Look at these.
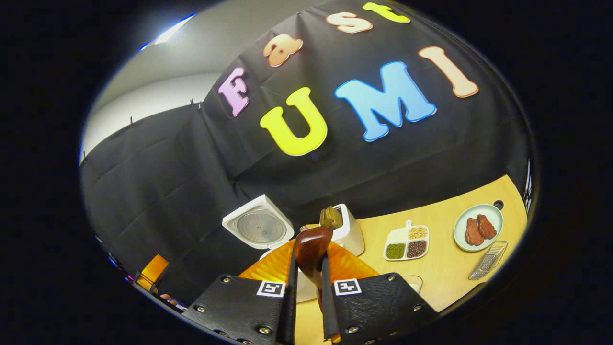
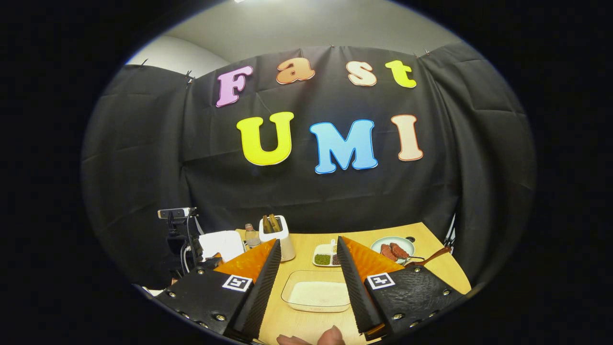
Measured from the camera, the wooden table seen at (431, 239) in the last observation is fifty-one centimetres away.
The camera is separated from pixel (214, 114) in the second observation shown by seventy-nine centimetres.
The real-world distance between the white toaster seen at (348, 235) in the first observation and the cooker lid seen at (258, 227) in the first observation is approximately thirty-four centimetres.
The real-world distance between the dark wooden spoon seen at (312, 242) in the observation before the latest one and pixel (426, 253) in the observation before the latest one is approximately fifty centimetres.
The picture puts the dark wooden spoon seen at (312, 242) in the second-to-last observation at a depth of ten centimetres.
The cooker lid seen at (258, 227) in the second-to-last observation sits fifty-six centimetres from the camera.
